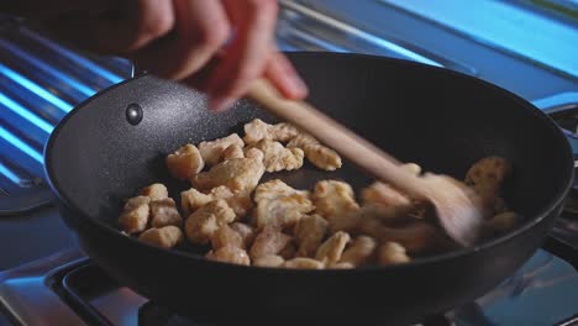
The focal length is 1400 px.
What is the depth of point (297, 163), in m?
0.81
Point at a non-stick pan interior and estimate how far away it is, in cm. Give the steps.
Pixel: (343, 94)
Endpoints: (51, 138), (551, 124)
Apparent size = √((551 - 51)² + (138 - 124)²) = 500 px
Real size ≈ 28.3 cm
Depth = focal length × real size / apparent size = 1400 × 28.3 / 500 = 79.2 cm
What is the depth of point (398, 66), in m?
0.81
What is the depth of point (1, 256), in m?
0.76
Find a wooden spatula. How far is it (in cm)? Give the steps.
Pixel: (381, 163)
Endpoints: (252, 84), (479, 225)
Apparent size = √((479 - 252)² + (225 - 84)²) = 267 px
Real size ≈ 13.2 cm
Depth = focal length × real size / apparent size = 1400 × 13.2 / 267 = 69.2 cm
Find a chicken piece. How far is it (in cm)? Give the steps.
Pixel: (231, 175)
Endpoints: (193, 182), (263, 169)
Apparent size = √((263 - 193)² + (182 - 169)²) = 71 px
Real size ≈ 4.0 cm
Depth = focal length × real size / apparent size = 1400 × 4.0 / 71 = 78.9 cm
